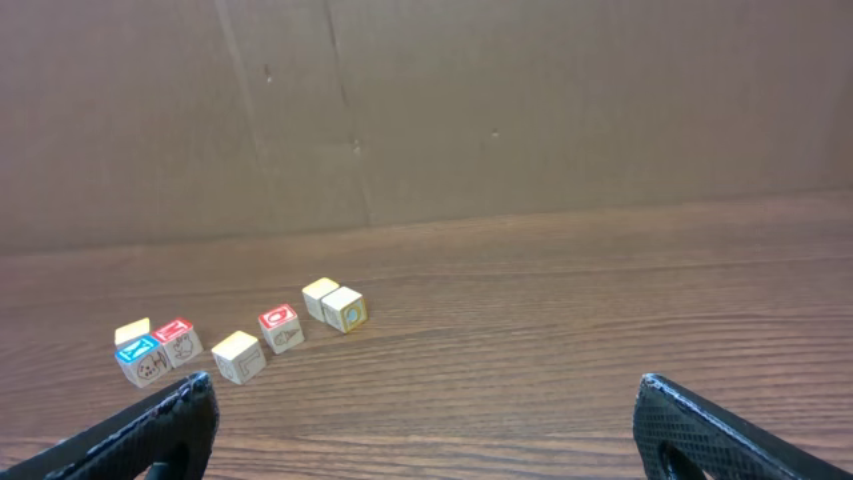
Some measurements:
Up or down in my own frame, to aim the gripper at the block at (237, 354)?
down
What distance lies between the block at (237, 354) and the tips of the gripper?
322 millimeters
